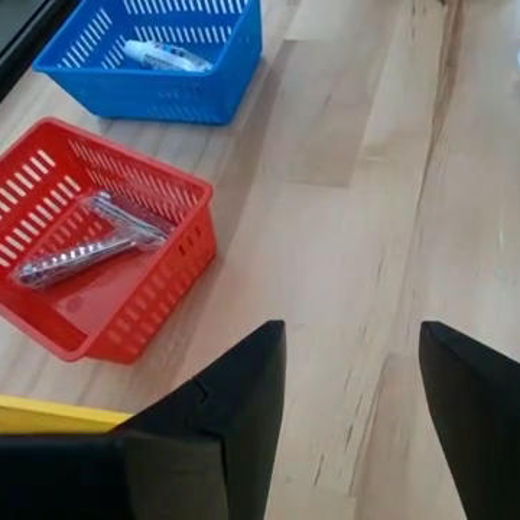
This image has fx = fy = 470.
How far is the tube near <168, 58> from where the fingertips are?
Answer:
About 34.6 centimetres from the tube near <168, 58>.
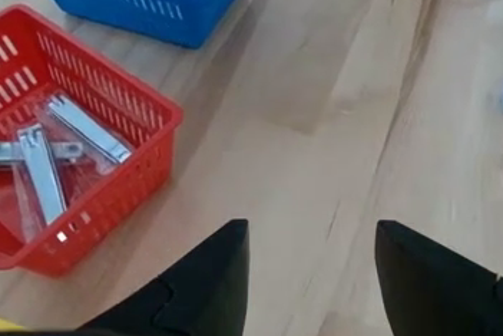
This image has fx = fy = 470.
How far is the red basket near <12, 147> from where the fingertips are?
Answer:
About 23.8 centimetres from the red basket near <12, 147>.
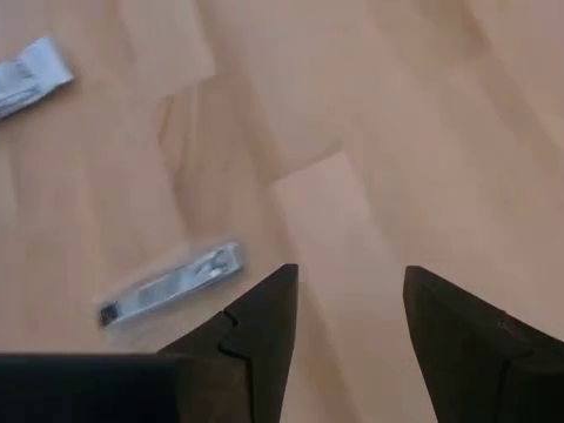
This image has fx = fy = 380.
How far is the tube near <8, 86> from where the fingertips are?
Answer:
About 24.8 centimetres from the tube near <8, 86>.
